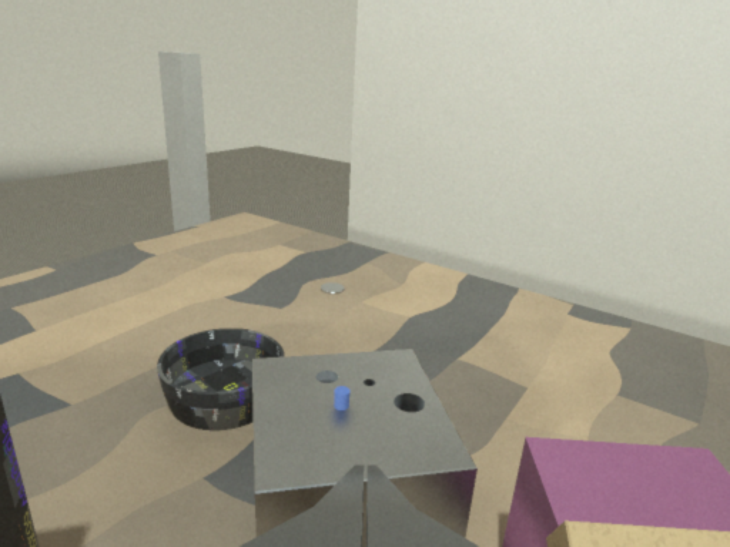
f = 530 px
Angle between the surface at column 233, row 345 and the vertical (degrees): 8
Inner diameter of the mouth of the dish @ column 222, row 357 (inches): 2.4
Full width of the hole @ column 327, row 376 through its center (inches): 0.4
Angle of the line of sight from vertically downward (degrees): 67
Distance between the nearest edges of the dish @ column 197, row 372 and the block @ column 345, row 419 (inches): 0.5
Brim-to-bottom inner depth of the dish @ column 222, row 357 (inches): 0.7
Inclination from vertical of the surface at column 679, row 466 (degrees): 90
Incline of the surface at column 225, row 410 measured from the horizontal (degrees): 81
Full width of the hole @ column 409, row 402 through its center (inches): 0.5
